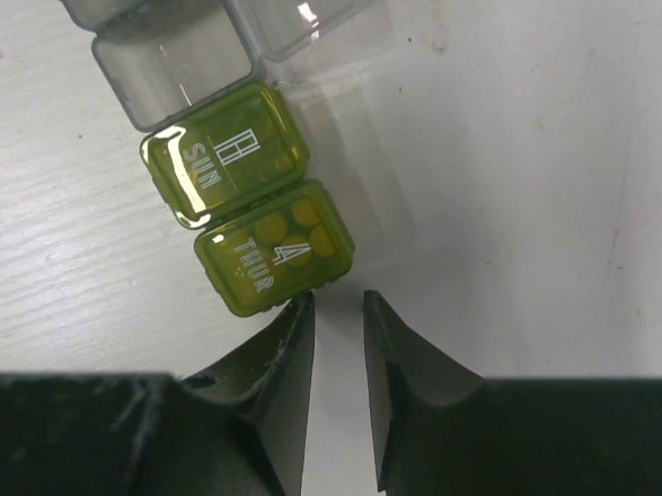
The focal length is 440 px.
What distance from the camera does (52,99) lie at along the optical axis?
14.1 centimetres

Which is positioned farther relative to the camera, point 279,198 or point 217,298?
point 217,298

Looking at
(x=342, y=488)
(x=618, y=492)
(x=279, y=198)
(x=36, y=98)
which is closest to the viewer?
(x=618, y=492)

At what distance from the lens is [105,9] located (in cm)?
11.1

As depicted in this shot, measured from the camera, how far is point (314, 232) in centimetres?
12.1

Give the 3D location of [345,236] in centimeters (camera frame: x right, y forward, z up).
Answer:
(0.4, 12.5, 0.3)

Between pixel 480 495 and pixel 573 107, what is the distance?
12.9 centimetres

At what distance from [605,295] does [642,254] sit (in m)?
0.018

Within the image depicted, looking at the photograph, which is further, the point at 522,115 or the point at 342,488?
the point at 342,488

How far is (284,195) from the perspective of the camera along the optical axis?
4.70 inches

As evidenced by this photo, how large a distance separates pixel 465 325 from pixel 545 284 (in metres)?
0.030

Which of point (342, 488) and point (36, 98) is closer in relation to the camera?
point (36, 98)

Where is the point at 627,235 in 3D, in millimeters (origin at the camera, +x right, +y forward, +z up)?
(97, 140, 4)

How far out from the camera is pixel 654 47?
0.125m

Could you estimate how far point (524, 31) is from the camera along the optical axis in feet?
0.414

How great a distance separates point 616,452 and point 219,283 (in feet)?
0.358

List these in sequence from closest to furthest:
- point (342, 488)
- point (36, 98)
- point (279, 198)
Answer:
1. point (279, 198)
2. point (36, 98)
3. point (342, 488)

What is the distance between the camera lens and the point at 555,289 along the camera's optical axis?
146 millimetres

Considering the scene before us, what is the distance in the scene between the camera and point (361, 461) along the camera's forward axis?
16.9cm

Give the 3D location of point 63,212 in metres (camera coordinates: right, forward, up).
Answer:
(-0.091, 0.151, 0.012)

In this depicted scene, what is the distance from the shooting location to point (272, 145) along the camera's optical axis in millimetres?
117

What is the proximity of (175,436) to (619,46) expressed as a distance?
0.499 ft

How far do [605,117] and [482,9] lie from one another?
0.050 metres
